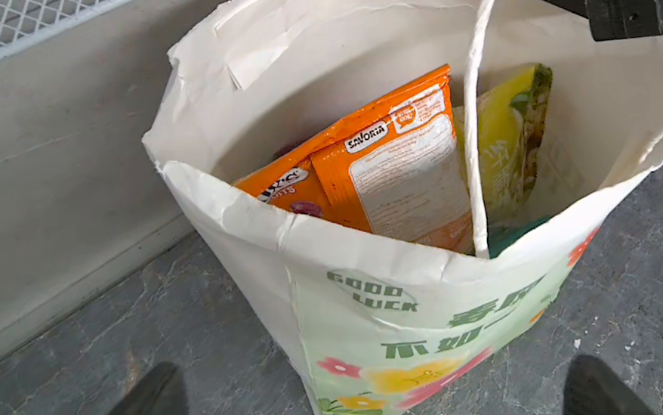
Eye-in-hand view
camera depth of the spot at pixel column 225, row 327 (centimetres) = 43
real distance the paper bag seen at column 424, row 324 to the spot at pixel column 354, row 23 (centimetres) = 17
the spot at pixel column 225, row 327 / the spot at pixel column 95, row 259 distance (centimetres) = 13
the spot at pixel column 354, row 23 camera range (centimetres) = 28
